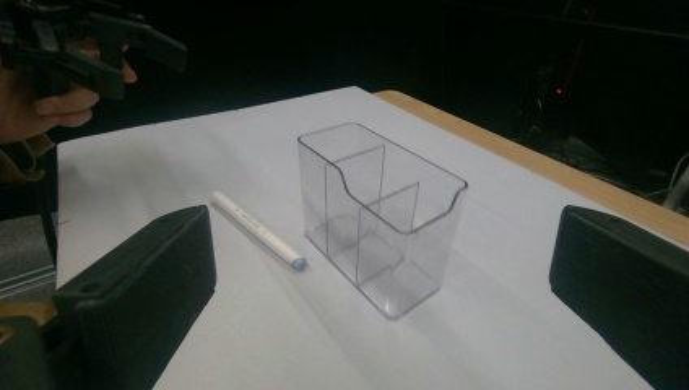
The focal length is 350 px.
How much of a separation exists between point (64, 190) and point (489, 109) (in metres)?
1.897

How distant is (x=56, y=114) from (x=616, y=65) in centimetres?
220.9

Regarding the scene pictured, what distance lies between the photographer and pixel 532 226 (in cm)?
35.9

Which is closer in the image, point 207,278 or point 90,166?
point 207,278

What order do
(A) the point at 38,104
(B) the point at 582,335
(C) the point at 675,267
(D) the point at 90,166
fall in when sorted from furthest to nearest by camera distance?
(D) the point at 90,166, (A) the point at 38,104, (B) the point at 582,335, (C) the point at 675,267

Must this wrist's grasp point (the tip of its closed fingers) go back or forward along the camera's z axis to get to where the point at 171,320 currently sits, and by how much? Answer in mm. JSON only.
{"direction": "back", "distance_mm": 41}

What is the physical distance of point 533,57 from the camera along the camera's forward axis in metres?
1.797

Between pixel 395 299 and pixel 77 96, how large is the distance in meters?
0.337

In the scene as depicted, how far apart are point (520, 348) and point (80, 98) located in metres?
0.427

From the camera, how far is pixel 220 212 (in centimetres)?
36.9

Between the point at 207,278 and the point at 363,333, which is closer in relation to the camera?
the point at 207,278

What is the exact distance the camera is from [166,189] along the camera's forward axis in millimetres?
398

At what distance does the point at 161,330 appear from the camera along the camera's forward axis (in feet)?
0.222

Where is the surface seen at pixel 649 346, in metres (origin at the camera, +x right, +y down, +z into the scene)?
(0.058, 0.029, 0.066)

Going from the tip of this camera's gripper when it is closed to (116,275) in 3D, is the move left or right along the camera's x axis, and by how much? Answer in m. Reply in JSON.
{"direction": "left", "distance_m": 0.047}

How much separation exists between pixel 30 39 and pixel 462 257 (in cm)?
39.4

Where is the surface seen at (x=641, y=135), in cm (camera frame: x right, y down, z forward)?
(138.9, -28.2, 163.1)

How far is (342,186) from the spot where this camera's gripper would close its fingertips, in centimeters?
13.6

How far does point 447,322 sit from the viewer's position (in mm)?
263

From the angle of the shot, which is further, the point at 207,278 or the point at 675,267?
the point at 207,278

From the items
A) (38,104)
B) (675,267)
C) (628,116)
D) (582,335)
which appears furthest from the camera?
(628,116)

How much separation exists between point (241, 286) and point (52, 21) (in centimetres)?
26.3

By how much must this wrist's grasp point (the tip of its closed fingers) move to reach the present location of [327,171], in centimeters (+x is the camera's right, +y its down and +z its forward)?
(-2.0, -2.6, 14.6)

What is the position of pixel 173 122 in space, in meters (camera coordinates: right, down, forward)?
(-0.263, -0.114, 0.543)

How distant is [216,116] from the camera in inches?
22.83

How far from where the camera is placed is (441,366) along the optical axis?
234 mm

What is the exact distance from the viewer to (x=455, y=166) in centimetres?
45.7
